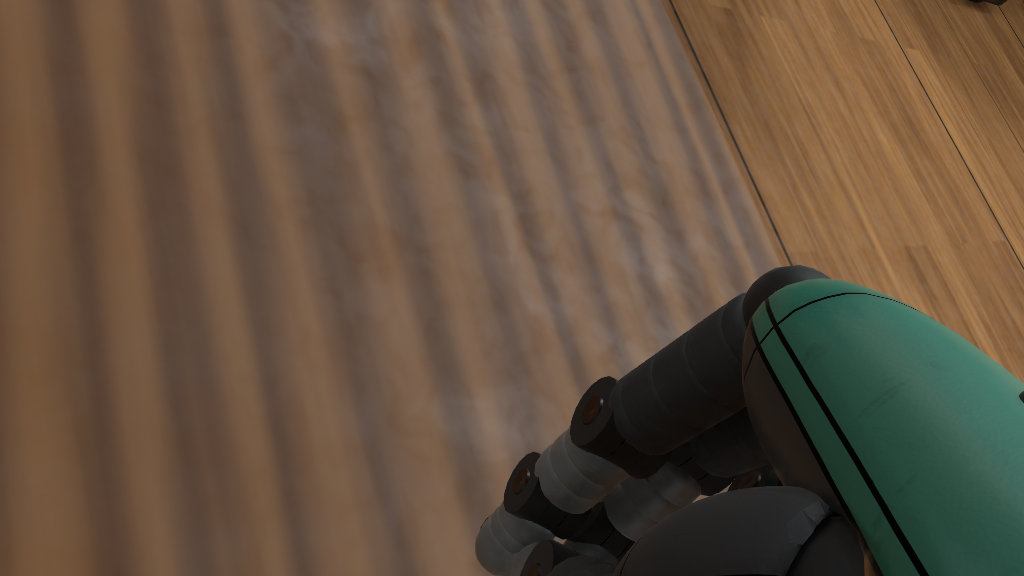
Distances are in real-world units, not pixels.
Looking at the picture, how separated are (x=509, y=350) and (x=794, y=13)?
8.002ft

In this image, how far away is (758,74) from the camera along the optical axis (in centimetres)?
227.6

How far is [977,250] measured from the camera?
251.8cm

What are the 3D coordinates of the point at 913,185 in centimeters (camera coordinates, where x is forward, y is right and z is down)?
(248.2, 118.0, -30.1)

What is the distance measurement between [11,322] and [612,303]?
1.046ft

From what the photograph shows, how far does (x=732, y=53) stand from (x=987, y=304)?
102.7 centimetres

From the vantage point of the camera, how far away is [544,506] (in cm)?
17.7

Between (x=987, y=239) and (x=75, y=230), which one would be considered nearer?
(x=75, y=230)

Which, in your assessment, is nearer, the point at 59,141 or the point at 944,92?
the point at 59,141

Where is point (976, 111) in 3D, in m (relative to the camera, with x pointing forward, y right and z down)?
(3.021, 1.662, -0.632)

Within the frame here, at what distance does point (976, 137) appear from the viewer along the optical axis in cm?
291.1

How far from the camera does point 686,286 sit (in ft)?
1.849

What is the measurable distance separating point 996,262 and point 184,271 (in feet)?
8.878

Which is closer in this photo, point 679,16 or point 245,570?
point 245,570

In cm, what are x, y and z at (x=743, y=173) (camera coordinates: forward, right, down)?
(201.8, 55.3, -27.4)

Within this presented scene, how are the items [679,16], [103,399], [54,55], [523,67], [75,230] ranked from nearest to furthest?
1. [103,399]
2. [75,230]
3. [54,55]
4. [523,67]
5. [679,16]

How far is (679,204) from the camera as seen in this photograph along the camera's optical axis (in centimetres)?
60.0

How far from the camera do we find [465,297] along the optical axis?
1.505 feet

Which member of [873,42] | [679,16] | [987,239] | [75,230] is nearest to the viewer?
[75,230]

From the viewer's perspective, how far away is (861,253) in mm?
2148

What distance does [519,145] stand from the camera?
1.761ft

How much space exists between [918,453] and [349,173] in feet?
1.293

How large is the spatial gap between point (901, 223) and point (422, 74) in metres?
2.142
